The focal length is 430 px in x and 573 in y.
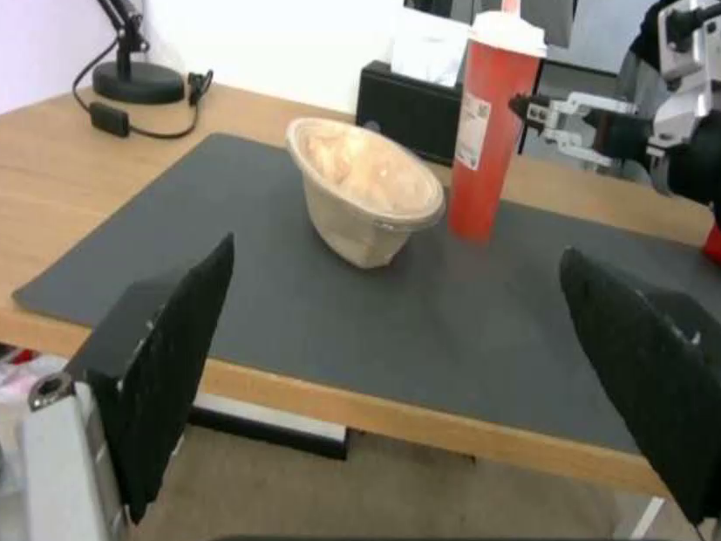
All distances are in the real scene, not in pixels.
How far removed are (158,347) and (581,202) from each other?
0.742 metres

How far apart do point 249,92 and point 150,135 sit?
309 millimetres

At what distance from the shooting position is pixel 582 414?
32.5cm

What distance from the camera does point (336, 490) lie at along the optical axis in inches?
46.93

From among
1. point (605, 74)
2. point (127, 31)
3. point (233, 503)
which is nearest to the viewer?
point (127, 31)

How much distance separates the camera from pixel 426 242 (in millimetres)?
491

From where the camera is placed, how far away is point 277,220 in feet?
1.539

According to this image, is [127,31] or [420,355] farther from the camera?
[127,31]

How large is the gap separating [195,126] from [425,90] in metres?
0.364

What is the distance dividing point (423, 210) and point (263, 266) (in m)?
0.153

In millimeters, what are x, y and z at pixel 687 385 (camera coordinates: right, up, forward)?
(68, -18, 87)

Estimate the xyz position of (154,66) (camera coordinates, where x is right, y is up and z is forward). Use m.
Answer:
(-0.376, 0.279, 0.768)

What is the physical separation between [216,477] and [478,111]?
1.034 meters

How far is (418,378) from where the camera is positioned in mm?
325

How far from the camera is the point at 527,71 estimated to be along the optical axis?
43.7 centimetres

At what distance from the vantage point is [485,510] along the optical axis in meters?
1.217

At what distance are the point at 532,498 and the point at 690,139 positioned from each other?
1141 mm

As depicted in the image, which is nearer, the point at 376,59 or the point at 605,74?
the point at 376,59

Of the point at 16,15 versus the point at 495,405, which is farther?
the point at 16,15

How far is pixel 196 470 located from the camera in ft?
3.826

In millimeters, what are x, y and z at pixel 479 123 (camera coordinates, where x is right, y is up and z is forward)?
(131, 122, 468)

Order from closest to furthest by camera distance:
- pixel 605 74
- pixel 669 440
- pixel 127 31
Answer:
1. pixel 669 440
2. pixel 127 31
3. pixel 605 74

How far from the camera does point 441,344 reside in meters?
0.359
